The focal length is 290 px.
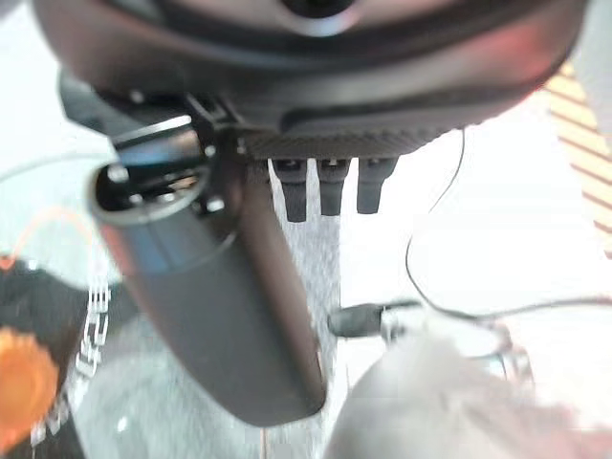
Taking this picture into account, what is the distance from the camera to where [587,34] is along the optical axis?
0.553 meters

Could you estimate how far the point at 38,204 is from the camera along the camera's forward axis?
0.973 ft

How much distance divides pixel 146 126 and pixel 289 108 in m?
0.023

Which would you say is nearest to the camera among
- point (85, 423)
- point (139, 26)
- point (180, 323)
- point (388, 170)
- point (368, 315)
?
point (139, 26)

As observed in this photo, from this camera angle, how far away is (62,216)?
0.943ft

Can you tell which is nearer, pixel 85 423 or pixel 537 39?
pixel 537 39

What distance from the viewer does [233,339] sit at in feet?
0.203

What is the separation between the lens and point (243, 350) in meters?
0.065

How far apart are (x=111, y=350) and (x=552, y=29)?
320 millimetres

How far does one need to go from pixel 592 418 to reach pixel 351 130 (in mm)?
658

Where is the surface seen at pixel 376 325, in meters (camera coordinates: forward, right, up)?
(0.539, 0.131, -0.165)

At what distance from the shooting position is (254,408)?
7.6 cm

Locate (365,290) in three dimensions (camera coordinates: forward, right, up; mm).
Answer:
(598, 124, -109)

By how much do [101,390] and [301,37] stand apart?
31.4 cm

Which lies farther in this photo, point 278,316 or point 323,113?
point 278,316

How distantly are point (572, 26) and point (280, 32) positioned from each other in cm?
4.0

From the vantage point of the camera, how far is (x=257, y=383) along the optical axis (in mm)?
70

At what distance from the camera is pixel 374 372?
0.603 ft

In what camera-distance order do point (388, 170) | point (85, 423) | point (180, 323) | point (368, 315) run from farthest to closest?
point (368, 315)
point (85, 423)
point (388, 170)
point (180, 323)

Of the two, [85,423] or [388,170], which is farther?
[85,423]

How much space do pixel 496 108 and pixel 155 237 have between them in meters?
0.058

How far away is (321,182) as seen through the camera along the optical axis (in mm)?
141

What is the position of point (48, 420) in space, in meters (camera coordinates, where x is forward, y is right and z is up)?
(0.249, -0.227, -0.161)
